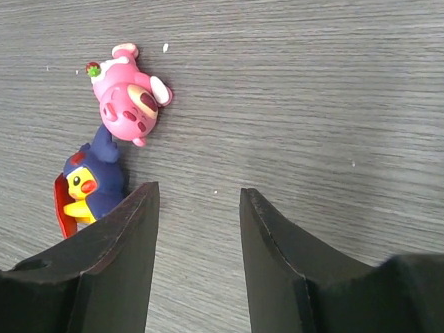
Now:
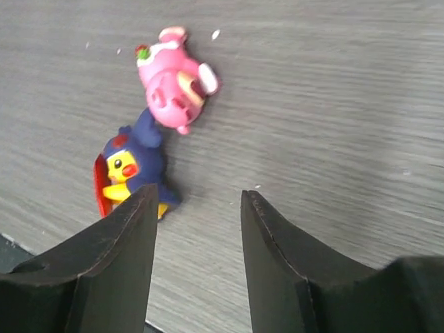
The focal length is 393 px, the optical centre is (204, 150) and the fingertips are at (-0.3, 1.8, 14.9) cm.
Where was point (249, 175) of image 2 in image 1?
[208, 181]
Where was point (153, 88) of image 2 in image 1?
[104, 103]
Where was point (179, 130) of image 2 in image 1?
[135, 143]
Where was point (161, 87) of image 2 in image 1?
[111, 101]
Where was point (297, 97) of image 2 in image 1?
[246, 100]
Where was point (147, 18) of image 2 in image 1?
[101, 37]
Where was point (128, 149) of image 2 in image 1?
[86, 165]
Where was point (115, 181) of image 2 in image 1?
[75, 198]
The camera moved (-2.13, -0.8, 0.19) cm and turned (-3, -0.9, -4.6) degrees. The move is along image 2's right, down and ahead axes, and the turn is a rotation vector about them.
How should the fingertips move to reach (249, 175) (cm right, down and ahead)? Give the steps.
Same point in image 1: (208, 181)
Lens distortion: small
With the camera's turn undone = (208, 181) rotated by (3, 0.9, 4.6) degrees = (212, 161)
Shift in x = 212 - 249 = -37 px
Pixels from centre = 212 - 204 = 8 px
Depth = (focal length × move right - pixels from centre × move ahead) / shift = (393 × (-2.13) - 8 × 0.19) / (-37) = (-837.09 - 1.52) / (-37) = -838.61 / (-37) = 22.7 cm
Right of the camera = (x - centre x) × depth / focal length = (249 - 204) × 22.7 / 393 = 2.6 cm
Down from the camera = (y - centre y) × depth / focal length = (175 - 150) × 22.7 / 393 = 1.4 cm
From the fingertips = (right, down, depth) - fingertips = (2.6, 1.4, 22.7) - (-0.3, 1.8, 14.9) = (2.9, -0.4, 7.8) cm
Is that point where the fingertips would close? no
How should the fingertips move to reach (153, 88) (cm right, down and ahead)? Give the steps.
Same point in image 1: (104, 103)
Lens distortion: small
With the camera's turn undone = (104, 103) rotated by (3, 0.9, 4.6) degrees = (115, 75)
Shift in x = 115 - 153 = -38 px
Pixels from centre = 115 - 204 = -89 px
Depth = (focal length × move right - pixels from centre × move ahead) / shift = (393 × (-2.13) - (-89) × 0.19) / (-38) = (-837.09 - (-16.91)) / (-38) = -820.18 / (-38) = 21.6 cm
Right of the camera = (x - centre x) × depth / focal length = (153 - 204) × 21.6 / 393 = -2.8 cm
Down from the camera = (y - centre y) × depth / focal length = (88 - 150) × 21.6 / 393 = -3.4 cm
From the fingertips = (right, down, depth) - fingertips = (-2.8, -3.4, 21.6) - (-0.3, 1.8, 14.9) = (-2.5, -5.2, 6.7) cm
Is that point where the fingertips would close? no
